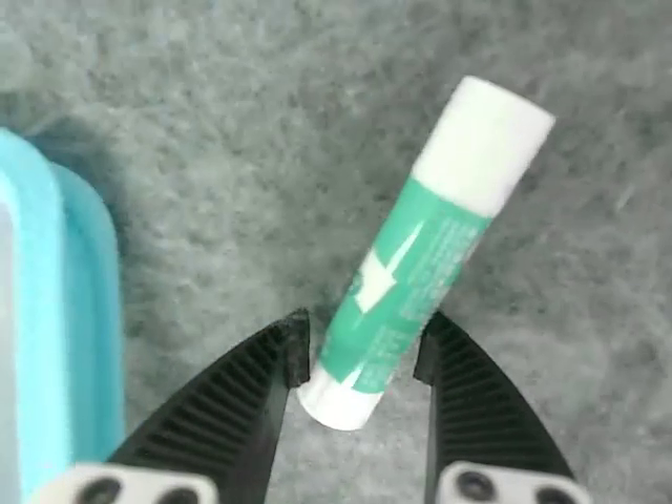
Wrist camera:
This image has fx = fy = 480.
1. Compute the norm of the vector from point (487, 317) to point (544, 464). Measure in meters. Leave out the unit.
0.042
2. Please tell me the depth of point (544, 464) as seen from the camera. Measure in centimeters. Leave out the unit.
8.2
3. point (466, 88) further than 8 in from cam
no
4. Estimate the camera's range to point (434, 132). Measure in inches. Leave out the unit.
3.7
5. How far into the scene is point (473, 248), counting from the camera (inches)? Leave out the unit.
3.8
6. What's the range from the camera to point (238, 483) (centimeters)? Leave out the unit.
8.1
